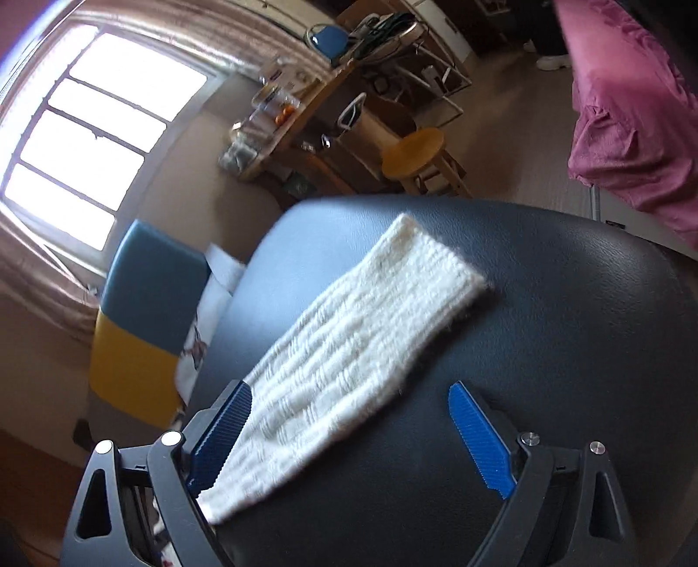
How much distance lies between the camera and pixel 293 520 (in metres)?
0.150

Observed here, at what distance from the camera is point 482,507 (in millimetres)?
84

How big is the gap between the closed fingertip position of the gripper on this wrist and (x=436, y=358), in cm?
4.9

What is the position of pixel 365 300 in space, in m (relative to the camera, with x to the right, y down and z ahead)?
(0.012, -0.003, 0.184)

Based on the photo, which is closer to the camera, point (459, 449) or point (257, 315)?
point (459, 449)

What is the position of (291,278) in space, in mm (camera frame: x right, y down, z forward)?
(-62, -29, 291)

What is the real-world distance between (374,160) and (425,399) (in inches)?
37.76

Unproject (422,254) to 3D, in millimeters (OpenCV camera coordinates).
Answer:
(48, -33, 166)

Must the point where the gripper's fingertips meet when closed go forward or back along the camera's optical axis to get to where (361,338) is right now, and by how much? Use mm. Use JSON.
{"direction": "forward", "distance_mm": 44}

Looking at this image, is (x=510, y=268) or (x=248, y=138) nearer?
(x=510, y=268)

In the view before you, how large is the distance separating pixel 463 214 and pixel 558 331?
10.3cm

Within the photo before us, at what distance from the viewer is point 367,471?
13.5 centimetres

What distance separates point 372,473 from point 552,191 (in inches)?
38.70

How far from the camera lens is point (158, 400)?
2.837 ft

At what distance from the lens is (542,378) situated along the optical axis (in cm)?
9.3

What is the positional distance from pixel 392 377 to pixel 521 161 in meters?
1.081

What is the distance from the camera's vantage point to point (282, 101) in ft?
2.742

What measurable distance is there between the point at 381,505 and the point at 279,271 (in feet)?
0.901

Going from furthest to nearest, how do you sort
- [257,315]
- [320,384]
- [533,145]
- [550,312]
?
[533,145], [257,315], [320,384], [550,312]

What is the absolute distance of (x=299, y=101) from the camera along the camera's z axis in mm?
861

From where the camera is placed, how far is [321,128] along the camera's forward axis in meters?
0.814

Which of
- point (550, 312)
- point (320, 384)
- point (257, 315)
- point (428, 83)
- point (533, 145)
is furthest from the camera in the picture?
point (428, 83)

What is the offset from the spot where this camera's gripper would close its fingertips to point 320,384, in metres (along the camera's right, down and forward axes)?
(-0.020, 0.018, 0.051)

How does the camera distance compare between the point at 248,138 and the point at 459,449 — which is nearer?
the point at 459,449

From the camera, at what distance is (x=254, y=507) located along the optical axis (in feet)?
0.597

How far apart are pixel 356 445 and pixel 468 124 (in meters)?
1.475

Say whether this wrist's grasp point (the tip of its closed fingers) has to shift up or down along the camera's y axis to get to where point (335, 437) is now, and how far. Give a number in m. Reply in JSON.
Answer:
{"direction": "down", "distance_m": 0.048}
